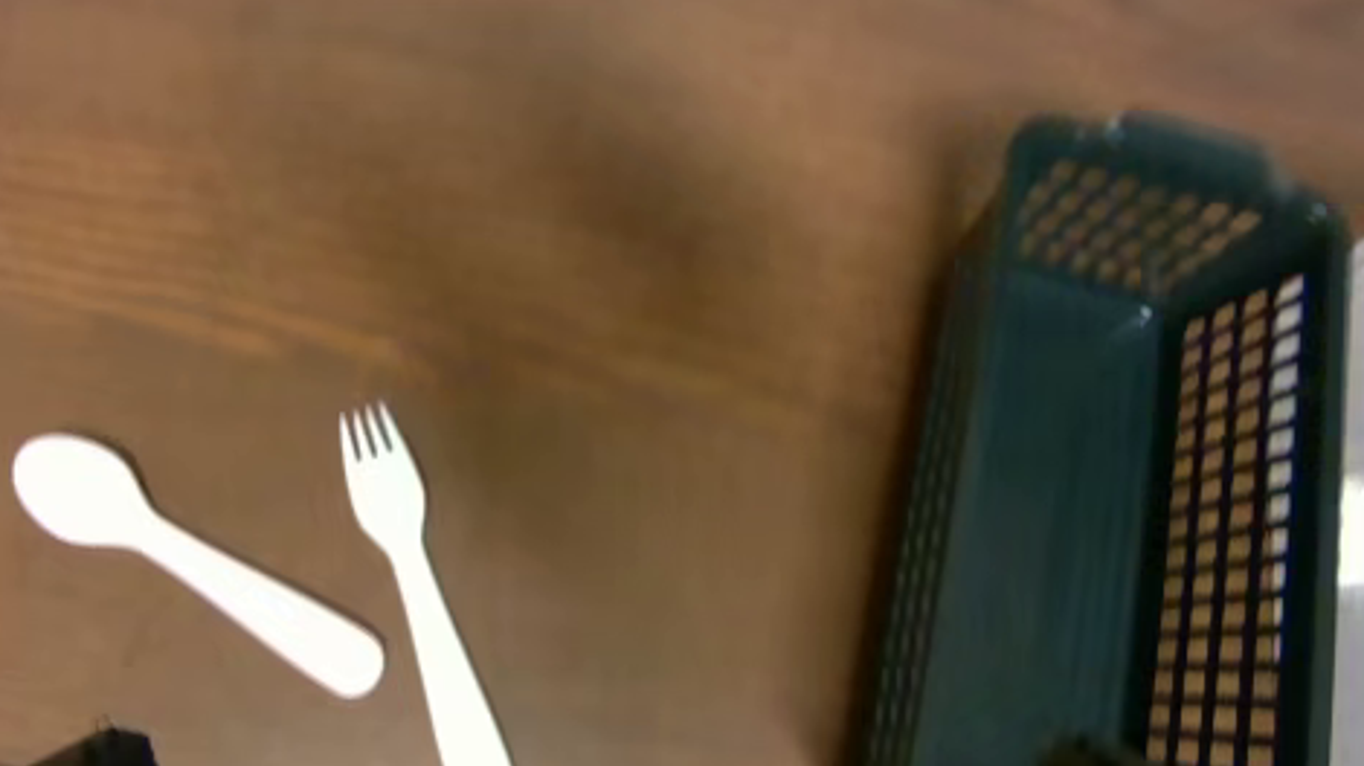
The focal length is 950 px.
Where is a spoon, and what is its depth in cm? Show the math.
Location: (76, 486)
Endpoints: (19, 450), (374, 687)
Apparent size = sqrt((374 - 19)**2 + (687 - 450)**2) = 427 px
Physical size ~ 16.2 cm
Depth = focal length * physical size / apparent size = 950 * 16.2 / 427 = 36.0 cm
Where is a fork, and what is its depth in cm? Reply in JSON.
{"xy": [381, 465], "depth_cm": 36.3}
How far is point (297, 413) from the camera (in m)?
0.369
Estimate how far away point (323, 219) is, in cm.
39.0
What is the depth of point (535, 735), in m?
0.348
